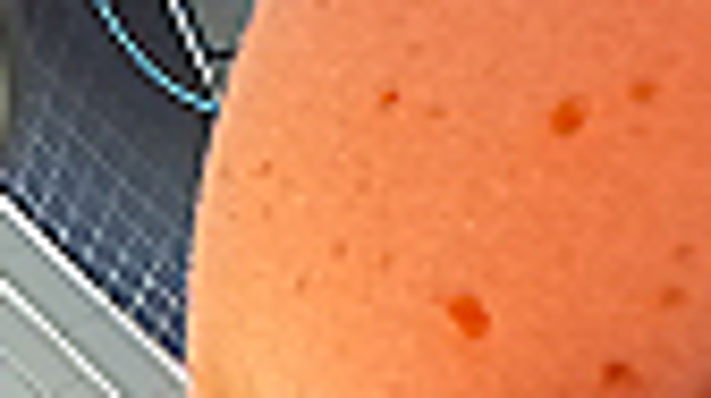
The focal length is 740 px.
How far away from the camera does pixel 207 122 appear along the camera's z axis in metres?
0.84

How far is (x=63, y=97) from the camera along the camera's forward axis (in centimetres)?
93.9

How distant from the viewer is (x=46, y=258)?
1069 millimetres

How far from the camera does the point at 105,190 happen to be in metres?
0.96

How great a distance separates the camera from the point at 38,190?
40.85 inches

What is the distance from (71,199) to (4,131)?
521mm

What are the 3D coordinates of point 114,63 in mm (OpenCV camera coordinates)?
(-288, -160, 875)

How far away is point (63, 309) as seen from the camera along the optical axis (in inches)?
40.28

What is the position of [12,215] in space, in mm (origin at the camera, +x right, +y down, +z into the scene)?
(-523, 25, 1089)

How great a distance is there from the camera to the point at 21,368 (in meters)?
0.94

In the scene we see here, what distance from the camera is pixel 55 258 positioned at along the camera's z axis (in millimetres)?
1075

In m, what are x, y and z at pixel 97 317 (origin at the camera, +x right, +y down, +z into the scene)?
(-0.376, 0.172, 1.038)

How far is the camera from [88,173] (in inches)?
38.10
